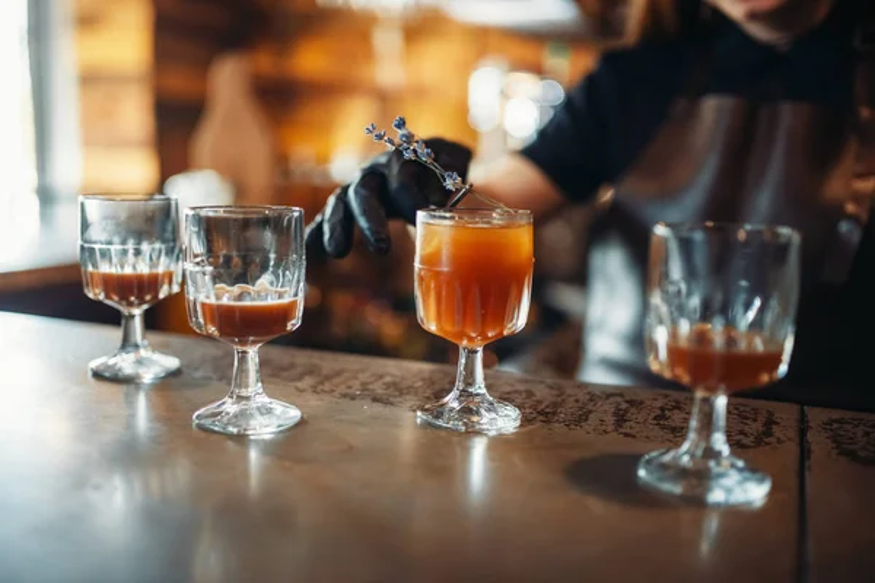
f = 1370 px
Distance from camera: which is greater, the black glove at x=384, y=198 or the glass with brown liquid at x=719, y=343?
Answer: The black glove.
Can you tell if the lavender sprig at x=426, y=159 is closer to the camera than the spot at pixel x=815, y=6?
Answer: yes
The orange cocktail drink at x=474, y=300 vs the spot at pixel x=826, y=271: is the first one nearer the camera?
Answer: yes
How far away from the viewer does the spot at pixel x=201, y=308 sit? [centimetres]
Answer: It's about 84.8 centimetres away.
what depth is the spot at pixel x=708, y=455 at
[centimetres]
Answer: Roughly 76.8 centimetres.
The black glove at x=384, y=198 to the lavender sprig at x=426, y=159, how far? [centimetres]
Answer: Roughly 13.8 centimetres.
